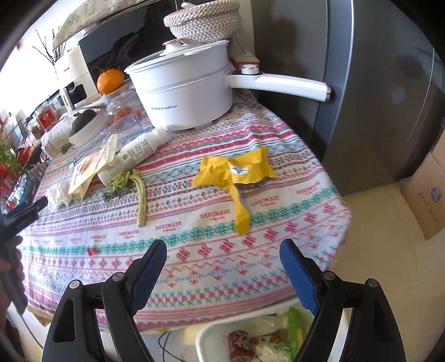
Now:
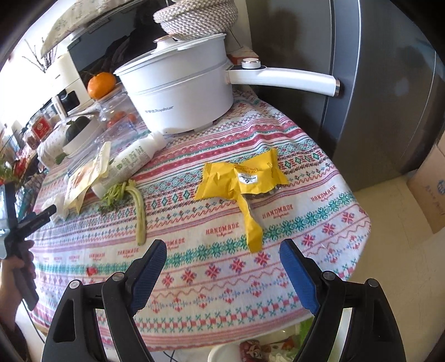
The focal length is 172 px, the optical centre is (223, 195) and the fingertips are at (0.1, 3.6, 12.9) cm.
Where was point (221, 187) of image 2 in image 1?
[215, 176]
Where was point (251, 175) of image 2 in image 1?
[242, 167]
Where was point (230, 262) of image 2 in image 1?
[220, 243]
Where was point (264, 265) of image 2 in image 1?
[250, 246]
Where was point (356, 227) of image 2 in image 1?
[337, 218]
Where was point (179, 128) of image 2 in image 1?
[181, 125]
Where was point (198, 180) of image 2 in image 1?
[196, 172]
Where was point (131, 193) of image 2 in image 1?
[135, 181]
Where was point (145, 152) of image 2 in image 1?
[149, 145]
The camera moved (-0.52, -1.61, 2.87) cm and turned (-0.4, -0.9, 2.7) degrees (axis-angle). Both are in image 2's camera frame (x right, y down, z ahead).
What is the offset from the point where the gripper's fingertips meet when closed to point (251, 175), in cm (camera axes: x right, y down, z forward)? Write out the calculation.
In image 1: (242, 167)
Lens distortion: small
Corrected for the turn = (242, 167) rotated by (0.4, 0.9, -2.7) degrees = (243, 165)
Disparity in y = 165 − 175 = -10 px
Pixels from centre = 165 − 195 = -30 px
Depth = (focal length × move down − pixels from centre × move ahead) / disparity = (172 × (-1.61) − (-30) × 2.87) / (-10) = (-276.92 − (-86.1)) / (-10) = -190.82 / (-10) = 19.1 cm
Right of the camera = (x − centre x) × depth / focal length = (251 − 223) × 19.1 / 172 = 3.1 cm
Down from the camera = (y − centre y) × depth / focal length = (175 − 195) × 19.1 / 172 = -2.2 cm
Offset = (right, down, depth) − fingertips = (3.1, -2.2, 19.1) − (0.1, 3.6, 12.9) = (3.0, -5.8, 6.2) cm
Between the fingers? no
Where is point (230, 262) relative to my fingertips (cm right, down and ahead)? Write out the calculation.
In image 1: (220, 243)
Lens distortion: too large to triangulate
Depth ≈ 17.9 cm
Right of the camera ≈ 0.7 cm
Down from the camera ≈ 7.4 cm
Offset = (right, down, depth) − fingertips = (0.7, 7.4, 17.9) − (0.1, 3.6, 12.9) = (0.6, 3.8, 5.0) cm
Between the fingers? no
